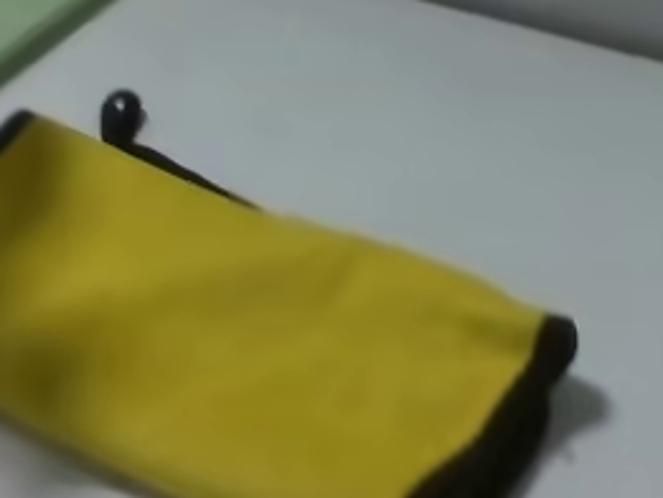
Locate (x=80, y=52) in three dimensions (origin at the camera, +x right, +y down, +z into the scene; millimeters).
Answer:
(-131, -103, 807)

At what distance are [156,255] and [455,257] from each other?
4.97 inches

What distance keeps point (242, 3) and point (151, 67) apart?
0.075 metres

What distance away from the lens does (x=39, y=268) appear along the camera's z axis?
650mm

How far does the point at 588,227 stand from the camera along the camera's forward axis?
2.197ft

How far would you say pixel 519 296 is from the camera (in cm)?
63.7

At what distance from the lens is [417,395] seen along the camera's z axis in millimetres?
579

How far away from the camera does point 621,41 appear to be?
79.9 cm

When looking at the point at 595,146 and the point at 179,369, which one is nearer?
the point at 179,369

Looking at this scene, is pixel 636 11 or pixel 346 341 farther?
pixel 636 11

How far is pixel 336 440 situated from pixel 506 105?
0.819 feet

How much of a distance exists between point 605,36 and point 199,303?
29.7 centimetres

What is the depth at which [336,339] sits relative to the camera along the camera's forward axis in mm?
606

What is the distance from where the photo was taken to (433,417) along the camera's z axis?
0.569m

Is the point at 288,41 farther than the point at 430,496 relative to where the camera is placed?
Yes

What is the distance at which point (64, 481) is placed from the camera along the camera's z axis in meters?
0.573

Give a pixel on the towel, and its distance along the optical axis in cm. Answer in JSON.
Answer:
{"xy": [201, 349], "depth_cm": 60.5}

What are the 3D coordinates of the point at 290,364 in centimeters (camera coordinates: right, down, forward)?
(-1.5, 4.4, 59.5)
